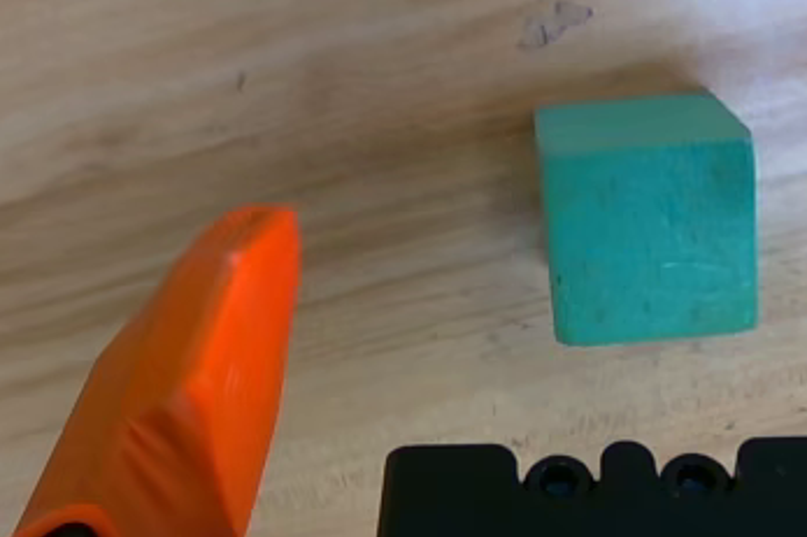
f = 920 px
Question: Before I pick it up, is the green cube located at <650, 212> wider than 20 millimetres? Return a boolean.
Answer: true

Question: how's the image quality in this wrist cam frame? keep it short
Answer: a bit soft, but well lit

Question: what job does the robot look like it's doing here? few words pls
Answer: probably picking up a block

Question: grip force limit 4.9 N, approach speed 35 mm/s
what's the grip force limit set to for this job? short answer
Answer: 4.9 N

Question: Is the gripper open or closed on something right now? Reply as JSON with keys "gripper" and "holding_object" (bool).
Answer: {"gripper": "open", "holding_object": false}

